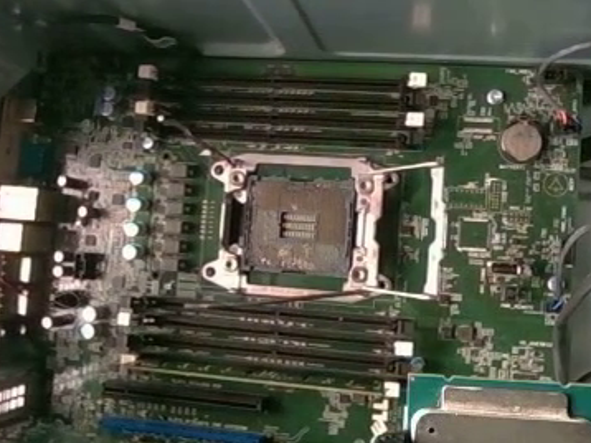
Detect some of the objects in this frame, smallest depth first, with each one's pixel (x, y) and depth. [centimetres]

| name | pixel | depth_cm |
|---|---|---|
| black memory slot | [405, 139] | 32.8 |
| black memory slot | [129, 389] | 34.5 |

